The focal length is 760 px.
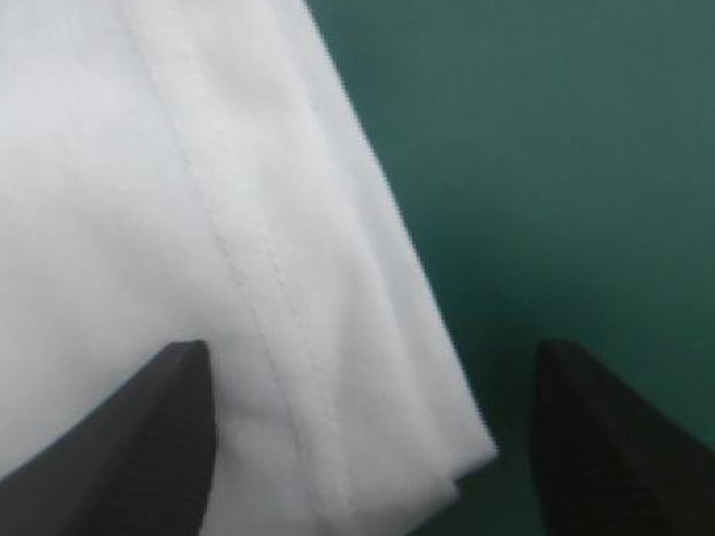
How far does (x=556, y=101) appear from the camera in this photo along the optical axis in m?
0.121

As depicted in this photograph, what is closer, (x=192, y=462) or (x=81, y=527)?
(x=81, y=527)

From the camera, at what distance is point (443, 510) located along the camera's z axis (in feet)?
0.451

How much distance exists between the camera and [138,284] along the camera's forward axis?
12.0 cm

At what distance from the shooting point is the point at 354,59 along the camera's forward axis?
117 millimetres

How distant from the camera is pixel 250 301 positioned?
11.9 centimetres

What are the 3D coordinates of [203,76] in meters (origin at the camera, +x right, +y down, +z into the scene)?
(-0.023, -0.029, 0.114)

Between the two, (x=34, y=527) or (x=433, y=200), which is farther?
(x=433, y=200)

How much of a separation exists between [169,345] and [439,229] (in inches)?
1.82

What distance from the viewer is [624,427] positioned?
93 millimetres

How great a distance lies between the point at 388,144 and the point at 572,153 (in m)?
0.030

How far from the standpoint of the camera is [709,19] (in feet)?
0.394

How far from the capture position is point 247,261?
0.387 ft

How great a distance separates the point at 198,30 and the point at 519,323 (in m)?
0.070

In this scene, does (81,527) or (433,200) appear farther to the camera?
(433,200)

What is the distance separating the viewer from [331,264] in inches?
4.77

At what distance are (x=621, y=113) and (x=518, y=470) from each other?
6.3cm

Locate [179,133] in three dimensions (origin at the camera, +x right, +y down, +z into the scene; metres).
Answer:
(-0.027, -0.020, 0.115)

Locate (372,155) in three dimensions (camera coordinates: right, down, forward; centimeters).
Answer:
(0.2, -1.8, 12.1)

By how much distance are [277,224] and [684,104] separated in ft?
0.226
